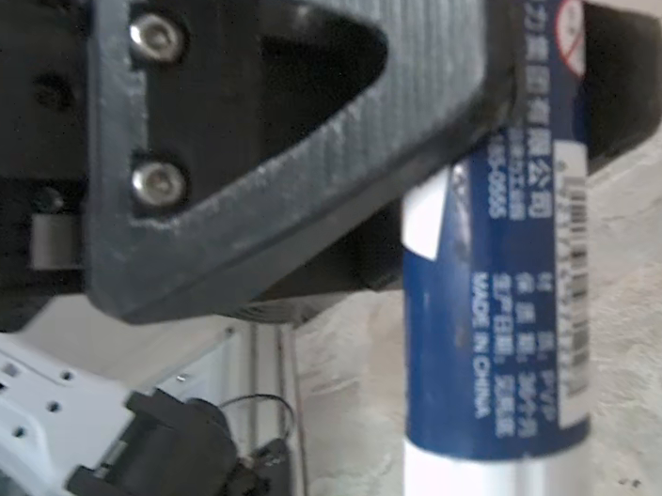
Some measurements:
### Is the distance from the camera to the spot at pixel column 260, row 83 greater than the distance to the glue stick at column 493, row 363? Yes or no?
yes

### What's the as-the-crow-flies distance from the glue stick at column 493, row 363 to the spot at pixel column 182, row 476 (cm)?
Roughly 38.8cm in a straight line.

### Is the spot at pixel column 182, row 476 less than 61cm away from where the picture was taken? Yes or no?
yes

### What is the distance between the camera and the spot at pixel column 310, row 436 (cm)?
57.8cm, roughly.

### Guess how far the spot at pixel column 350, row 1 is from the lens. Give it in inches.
Around 3.0in.

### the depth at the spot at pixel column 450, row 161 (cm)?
That's 7.3cm.

